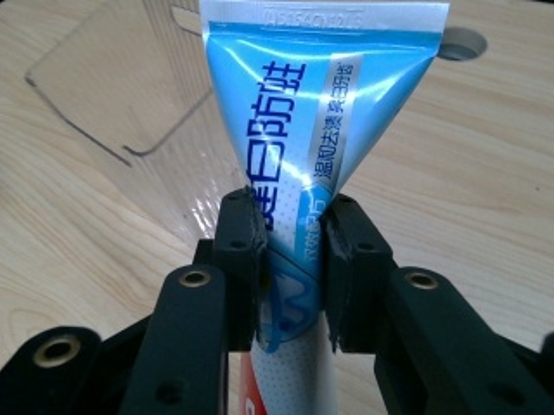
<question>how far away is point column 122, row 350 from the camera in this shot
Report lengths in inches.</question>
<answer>about 2.5 inches</answer>
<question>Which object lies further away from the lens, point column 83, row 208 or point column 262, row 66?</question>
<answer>point column 83, row 208</answer>
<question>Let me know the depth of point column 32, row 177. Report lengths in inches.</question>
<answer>about 11.7 inches</answer>
